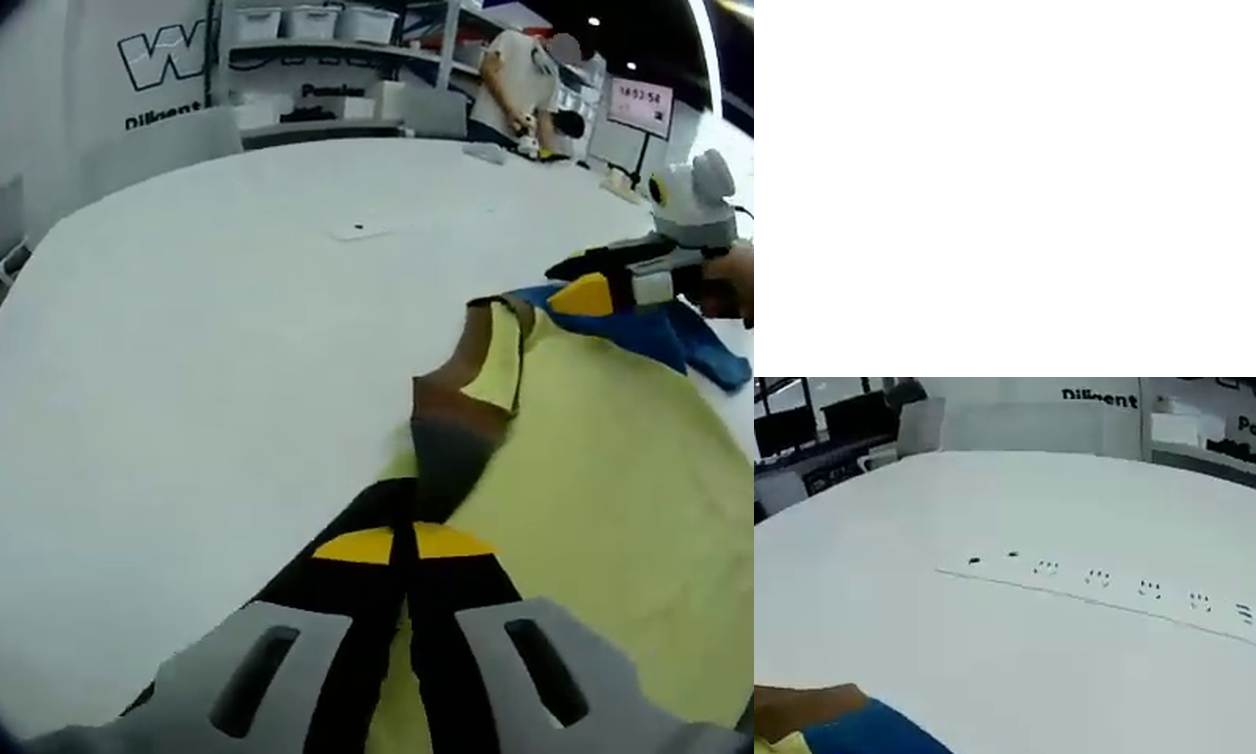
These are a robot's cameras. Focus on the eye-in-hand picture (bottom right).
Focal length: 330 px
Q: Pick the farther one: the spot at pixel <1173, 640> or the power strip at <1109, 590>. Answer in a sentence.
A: Of the pair the spot at pixel <1173, 640> and the power strip at <1109, 590>, the one farther out is the power strip at <1109, 590>.
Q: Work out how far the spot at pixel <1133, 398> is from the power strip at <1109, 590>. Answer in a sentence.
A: Going straight from the spot at pixel <1133, 398> to the power strip at <1109, 590> covers 90.0 in.
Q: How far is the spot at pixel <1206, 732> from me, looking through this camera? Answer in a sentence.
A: From the viewpoint of this photo, the spot at pixel <1206, 732> is 5.0 in away.
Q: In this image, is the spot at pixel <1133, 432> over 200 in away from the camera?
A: No
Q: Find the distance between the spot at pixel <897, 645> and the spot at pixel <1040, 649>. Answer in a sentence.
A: The segment joining the spot at pixel <897, 645> and the spot at pixel <1040, 649> has a length of 3.4 in.
